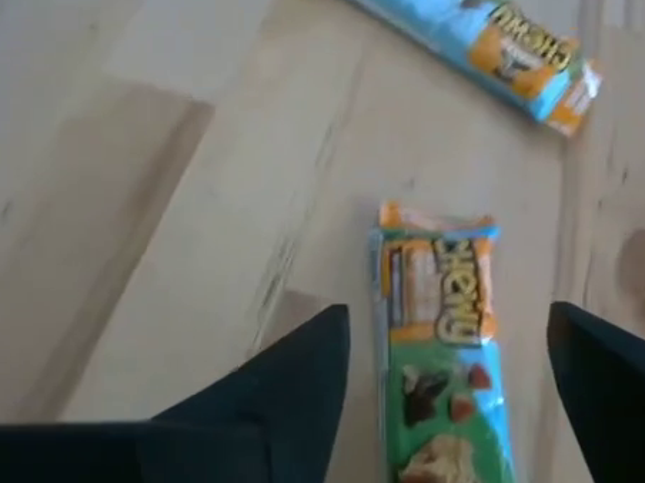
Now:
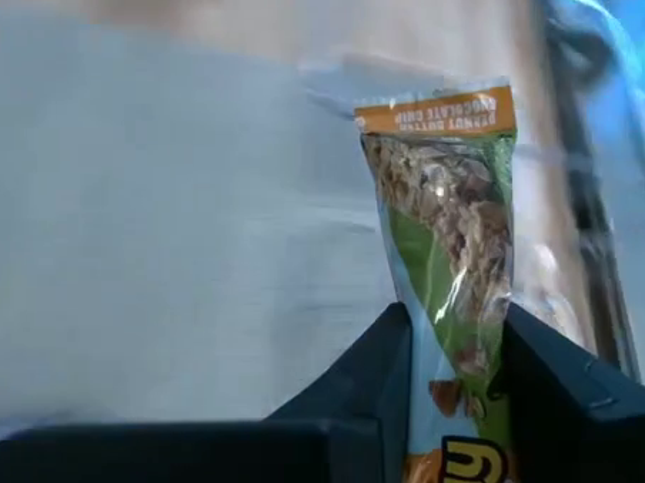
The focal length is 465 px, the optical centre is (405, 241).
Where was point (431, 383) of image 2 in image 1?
moved
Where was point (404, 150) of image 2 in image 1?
moved
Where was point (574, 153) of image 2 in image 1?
out of view
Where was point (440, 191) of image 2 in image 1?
moved
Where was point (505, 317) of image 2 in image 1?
on the gripper
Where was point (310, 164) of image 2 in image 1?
out of view
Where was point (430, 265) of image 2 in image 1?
moved
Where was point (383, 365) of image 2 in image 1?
on the gripper
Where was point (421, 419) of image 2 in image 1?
moved
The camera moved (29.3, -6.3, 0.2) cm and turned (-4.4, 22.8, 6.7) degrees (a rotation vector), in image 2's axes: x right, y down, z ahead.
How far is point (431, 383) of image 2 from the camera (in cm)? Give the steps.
In image 1: it moved, so can't triangulate
Depth ≈ 8.7 cm
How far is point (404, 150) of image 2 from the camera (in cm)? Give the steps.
In image 1: it moved, so can't triangulate
Depth ≈ 10.1 cm
